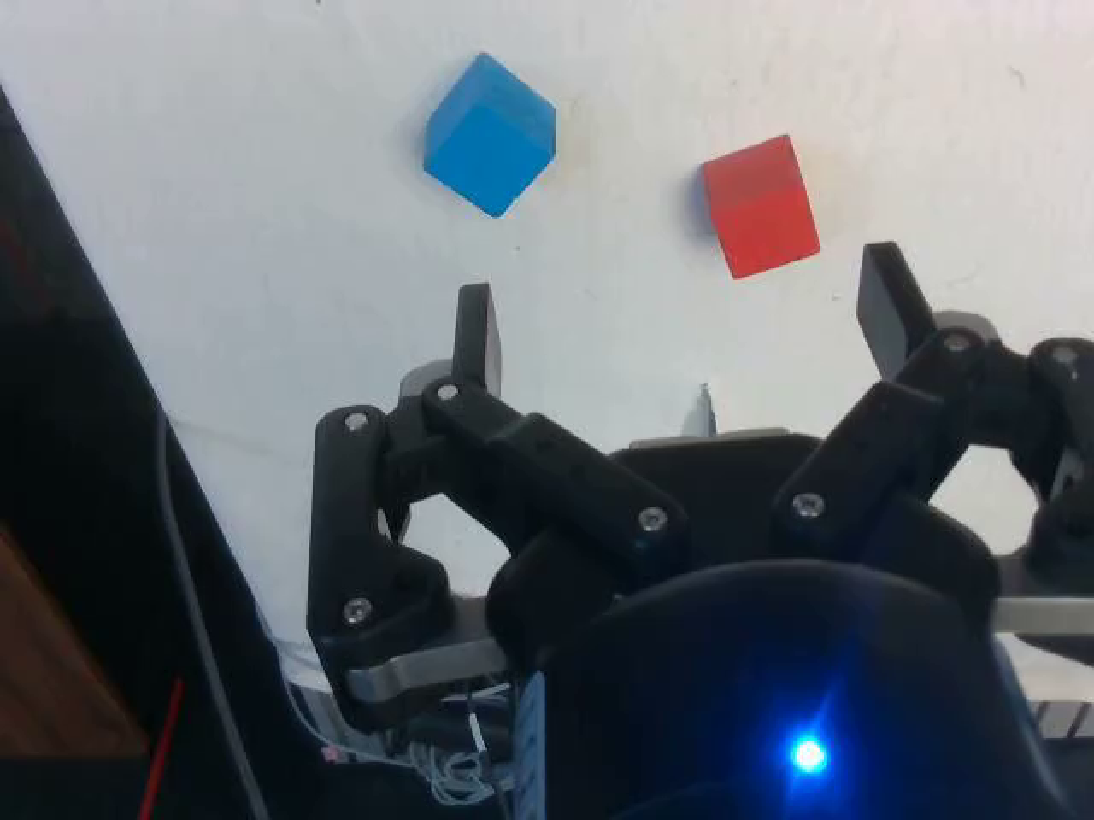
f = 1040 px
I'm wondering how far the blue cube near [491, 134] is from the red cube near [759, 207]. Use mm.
Estimated: 145 mm.

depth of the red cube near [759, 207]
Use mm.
About 546 mm.

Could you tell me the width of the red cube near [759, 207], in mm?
About 50 mm across.

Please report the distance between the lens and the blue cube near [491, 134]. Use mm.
Around 515 mm.

